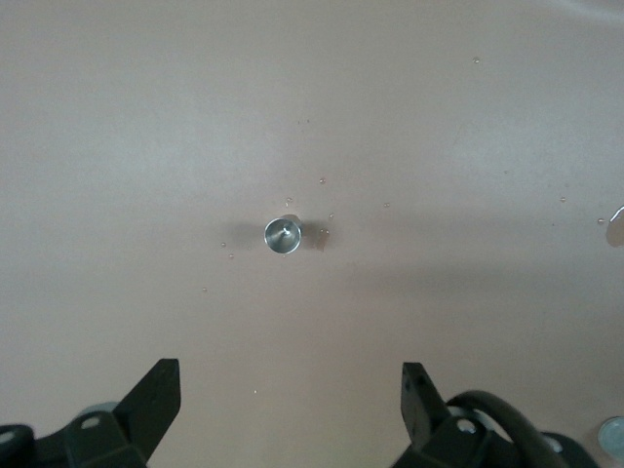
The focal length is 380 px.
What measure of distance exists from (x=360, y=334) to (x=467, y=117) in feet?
1.297

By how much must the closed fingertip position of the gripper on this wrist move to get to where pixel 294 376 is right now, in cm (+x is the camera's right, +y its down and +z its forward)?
(-2.5, 17.9, 49.3)

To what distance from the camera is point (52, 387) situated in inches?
26.09

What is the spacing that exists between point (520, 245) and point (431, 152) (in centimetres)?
21.5

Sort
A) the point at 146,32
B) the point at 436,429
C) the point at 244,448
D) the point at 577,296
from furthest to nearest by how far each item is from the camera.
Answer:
1. the point at 244,448
2. the point at 577,296
3. the point at 146,32
4. the point at 436,429

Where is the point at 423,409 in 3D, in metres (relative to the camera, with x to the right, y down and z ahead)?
(0.035, 0.055, 0.121)

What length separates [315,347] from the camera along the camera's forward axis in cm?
64.9

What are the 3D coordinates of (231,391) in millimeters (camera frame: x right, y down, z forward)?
(-147, 270, 662)

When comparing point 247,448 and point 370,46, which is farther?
point 247,448

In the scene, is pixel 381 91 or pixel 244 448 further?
pixel 244 448

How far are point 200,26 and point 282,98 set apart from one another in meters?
0.166

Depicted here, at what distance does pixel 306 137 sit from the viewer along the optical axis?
60.1cm

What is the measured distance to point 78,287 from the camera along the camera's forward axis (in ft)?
2.089

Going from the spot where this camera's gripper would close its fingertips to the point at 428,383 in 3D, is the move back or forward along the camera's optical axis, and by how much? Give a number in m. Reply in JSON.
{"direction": "back", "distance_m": 0.030}

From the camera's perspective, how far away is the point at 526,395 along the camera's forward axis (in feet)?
2.169

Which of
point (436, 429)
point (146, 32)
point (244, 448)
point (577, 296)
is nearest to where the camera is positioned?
point (436, 429)

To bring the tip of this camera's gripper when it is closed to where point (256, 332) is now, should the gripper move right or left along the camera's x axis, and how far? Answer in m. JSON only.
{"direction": "left", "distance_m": 0.089}

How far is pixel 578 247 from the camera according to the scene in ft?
2.047

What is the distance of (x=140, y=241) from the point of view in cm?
62.5

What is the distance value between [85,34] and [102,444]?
2.227 ft

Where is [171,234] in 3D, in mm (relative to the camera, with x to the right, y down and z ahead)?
(-238, -6, 623)

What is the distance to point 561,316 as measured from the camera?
0.641m

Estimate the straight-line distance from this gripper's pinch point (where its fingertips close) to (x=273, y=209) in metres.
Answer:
0.469

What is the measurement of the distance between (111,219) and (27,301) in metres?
0.210

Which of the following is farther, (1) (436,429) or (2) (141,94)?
(2) (141,94)

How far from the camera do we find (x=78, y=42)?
582 millimetres

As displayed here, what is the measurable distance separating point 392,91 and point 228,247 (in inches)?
14.25
